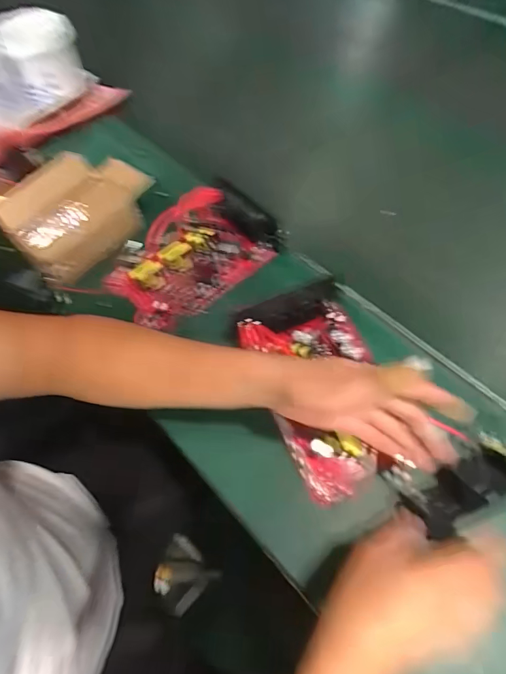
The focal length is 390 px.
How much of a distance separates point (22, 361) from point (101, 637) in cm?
31.0

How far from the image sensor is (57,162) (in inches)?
21.32

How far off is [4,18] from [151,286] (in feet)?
1.89

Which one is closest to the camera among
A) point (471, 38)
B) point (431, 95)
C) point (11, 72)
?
point (11, 72)

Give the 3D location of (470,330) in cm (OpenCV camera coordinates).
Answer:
(37.5, -1.1, 68.0)

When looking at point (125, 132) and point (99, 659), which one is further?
point (125, 132)

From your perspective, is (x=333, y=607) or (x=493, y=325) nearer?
(x=333, y=607)

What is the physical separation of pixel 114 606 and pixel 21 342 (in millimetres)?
325

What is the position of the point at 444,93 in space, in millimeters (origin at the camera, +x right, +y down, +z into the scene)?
(529, -673, 1091)

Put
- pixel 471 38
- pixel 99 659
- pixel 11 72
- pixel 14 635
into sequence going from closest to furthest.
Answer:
pixel 14 635 → pixel 99 659 → pixel 11 72 → pixel 471 38

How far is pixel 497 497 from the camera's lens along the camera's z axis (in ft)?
1.14

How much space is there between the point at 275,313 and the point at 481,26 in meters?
0.98

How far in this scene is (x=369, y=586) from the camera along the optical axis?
0.952 ft

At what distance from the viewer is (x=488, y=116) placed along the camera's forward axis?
1.03 m

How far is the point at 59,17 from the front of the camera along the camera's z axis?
65.7cm

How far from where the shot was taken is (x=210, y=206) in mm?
539

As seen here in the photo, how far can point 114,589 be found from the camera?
0.46m

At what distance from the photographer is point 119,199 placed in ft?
1.76

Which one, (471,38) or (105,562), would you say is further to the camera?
(471,38)

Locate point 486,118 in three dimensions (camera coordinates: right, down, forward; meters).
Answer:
(0.615, -0.577, 1.041)

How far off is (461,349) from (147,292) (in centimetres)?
54.3

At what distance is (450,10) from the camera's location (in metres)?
0.95

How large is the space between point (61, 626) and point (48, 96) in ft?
2.54
